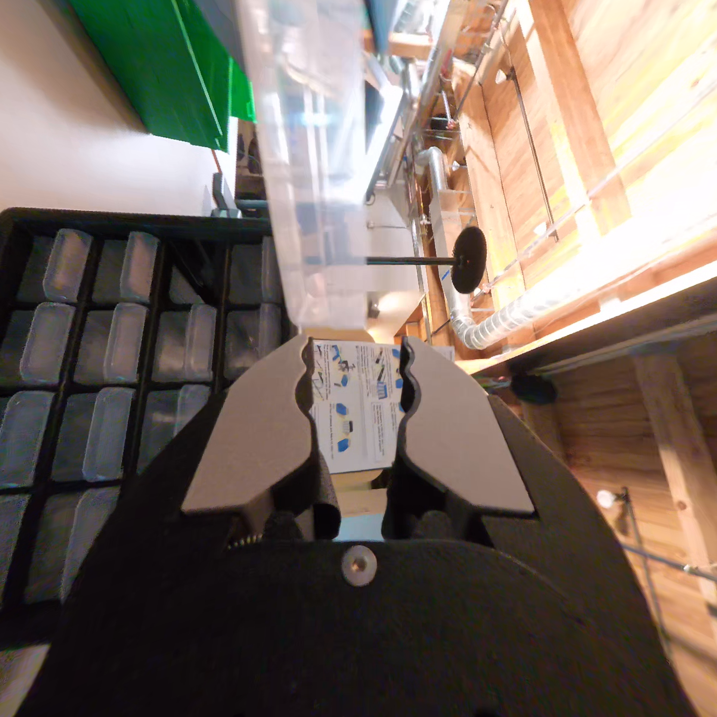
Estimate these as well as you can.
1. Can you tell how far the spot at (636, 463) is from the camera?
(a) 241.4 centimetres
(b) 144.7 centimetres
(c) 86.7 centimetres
(a) 241.4 centimetres
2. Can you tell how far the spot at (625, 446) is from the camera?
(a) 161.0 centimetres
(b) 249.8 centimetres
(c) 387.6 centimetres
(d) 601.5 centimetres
(b) 249.8 centimetres
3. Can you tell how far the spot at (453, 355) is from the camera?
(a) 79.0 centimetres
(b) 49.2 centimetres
(a) 79.0 centimetres
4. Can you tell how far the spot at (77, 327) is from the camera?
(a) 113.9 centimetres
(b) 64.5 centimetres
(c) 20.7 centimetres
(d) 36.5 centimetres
(c) 20.7 centimetres
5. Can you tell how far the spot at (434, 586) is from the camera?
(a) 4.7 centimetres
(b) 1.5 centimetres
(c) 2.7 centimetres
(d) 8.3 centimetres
(a) 4.7 centimetres
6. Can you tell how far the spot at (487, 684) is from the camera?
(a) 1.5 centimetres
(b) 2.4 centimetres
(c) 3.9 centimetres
(c) 3.9 centimetres
